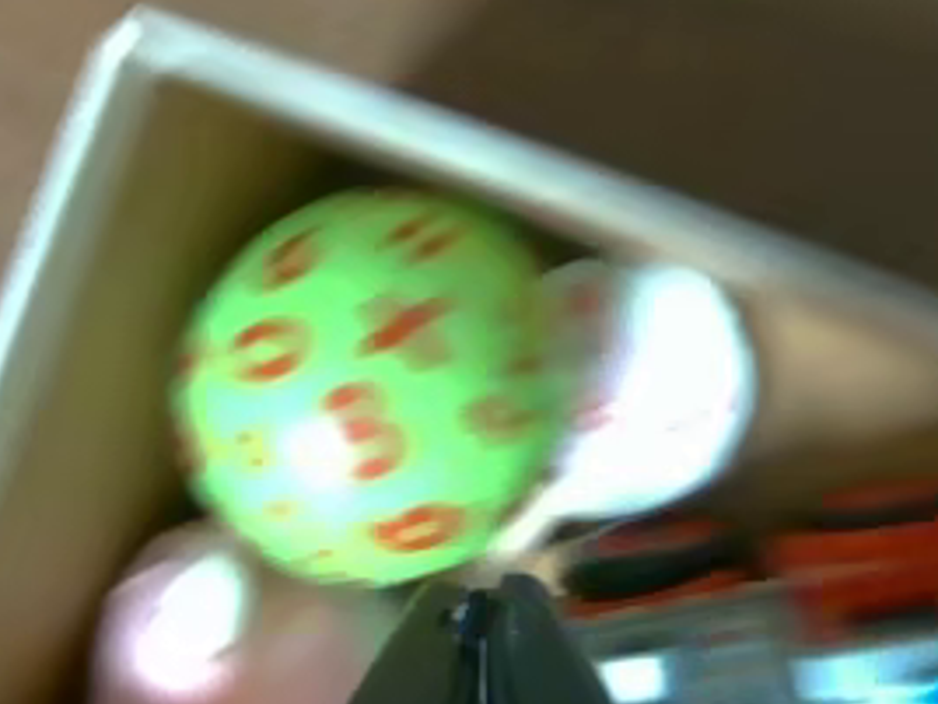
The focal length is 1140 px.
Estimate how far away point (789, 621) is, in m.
0.168
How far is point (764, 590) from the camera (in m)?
0.177
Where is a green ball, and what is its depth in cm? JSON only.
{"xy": [372, 394], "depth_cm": 16.4}
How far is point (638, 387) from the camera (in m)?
0.200
